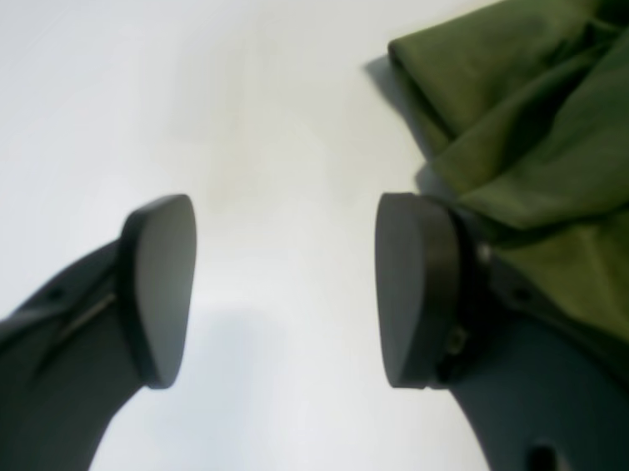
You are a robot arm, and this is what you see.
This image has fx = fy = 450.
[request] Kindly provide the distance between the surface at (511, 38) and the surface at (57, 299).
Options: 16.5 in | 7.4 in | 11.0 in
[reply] 7.4 in
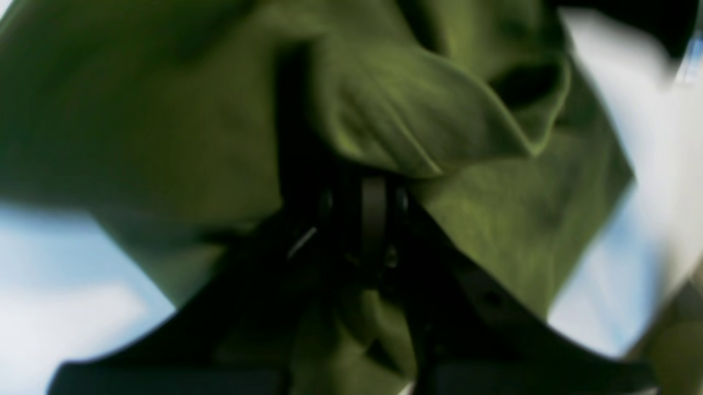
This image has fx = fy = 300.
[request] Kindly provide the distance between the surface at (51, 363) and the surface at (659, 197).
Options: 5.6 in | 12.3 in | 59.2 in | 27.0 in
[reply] 12.3 in
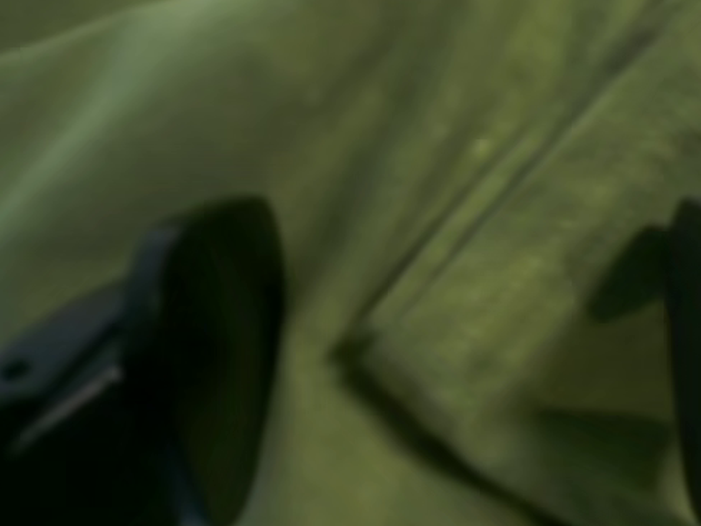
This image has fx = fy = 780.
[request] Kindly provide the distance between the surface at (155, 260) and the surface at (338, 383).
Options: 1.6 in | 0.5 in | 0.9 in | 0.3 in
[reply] 1.6 in
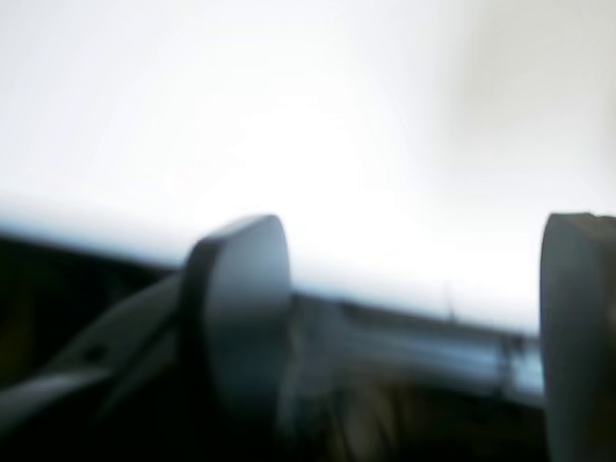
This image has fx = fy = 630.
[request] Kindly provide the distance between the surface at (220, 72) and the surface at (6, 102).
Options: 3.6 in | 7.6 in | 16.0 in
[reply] 3.6 in
